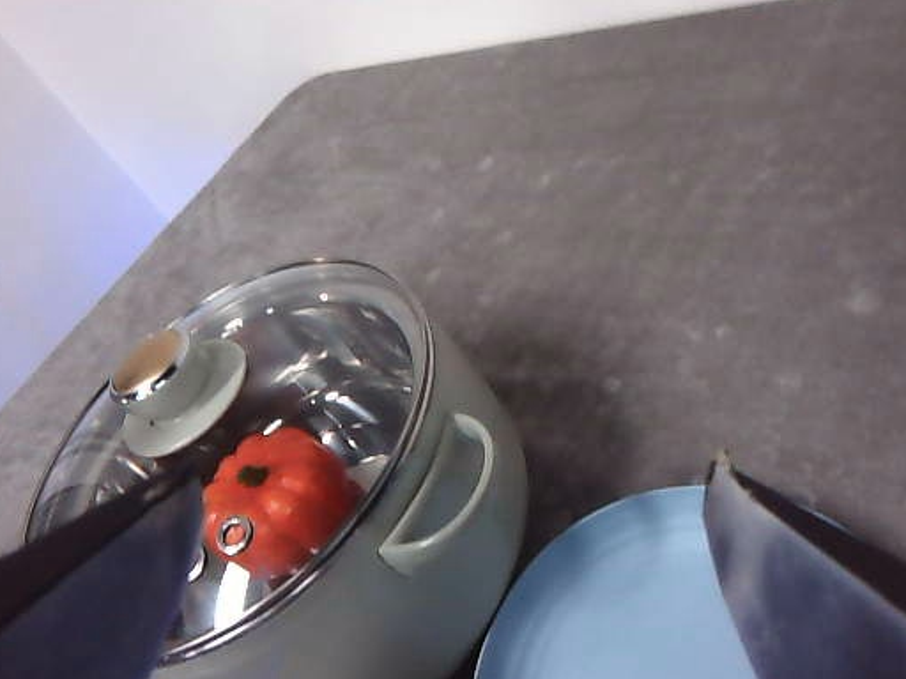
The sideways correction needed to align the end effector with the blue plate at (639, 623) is 1.9cm right.
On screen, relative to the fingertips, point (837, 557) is lower.
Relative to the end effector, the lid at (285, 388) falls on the left.
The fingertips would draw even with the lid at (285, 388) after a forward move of 33.3cm.
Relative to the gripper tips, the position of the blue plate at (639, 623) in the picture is lower.
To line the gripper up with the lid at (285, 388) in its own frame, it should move 10.4cm left and 14.2cm down.
